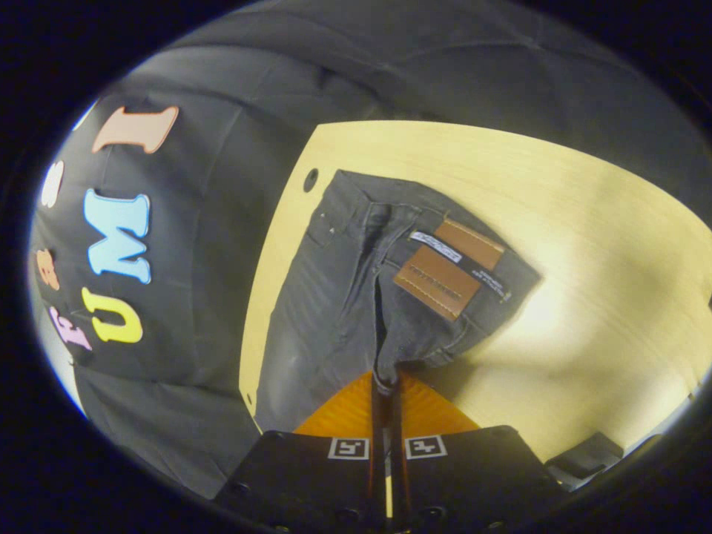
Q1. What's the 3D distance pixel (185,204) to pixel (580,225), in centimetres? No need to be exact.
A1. Somewhere around 88 cm.

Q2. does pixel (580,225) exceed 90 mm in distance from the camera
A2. yes

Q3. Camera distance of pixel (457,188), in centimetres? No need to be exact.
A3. Looks like 21 cm.

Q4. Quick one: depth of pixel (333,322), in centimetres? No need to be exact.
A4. The camera is 30 cm from pixel (333,322).

